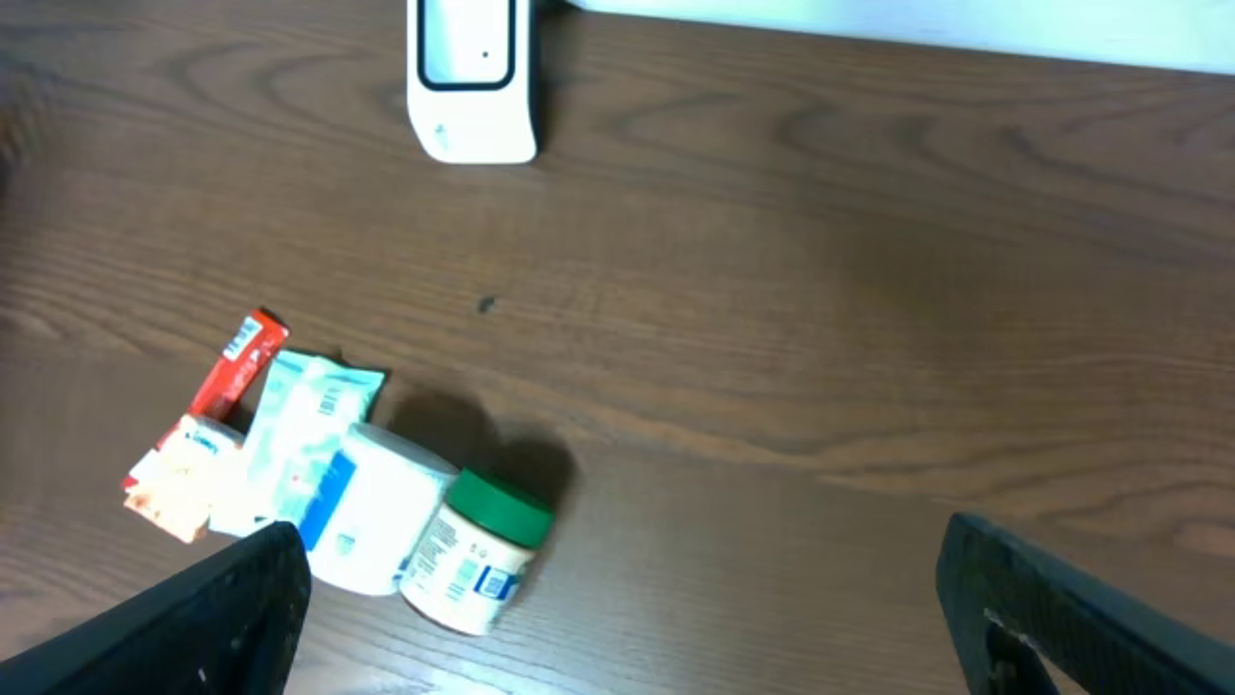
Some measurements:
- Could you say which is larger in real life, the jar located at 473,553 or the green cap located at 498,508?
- The jar.
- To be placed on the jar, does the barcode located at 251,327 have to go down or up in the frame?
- Down.
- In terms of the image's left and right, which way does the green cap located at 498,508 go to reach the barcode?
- Left.
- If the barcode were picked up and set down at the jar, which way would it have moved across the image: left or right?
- Right.
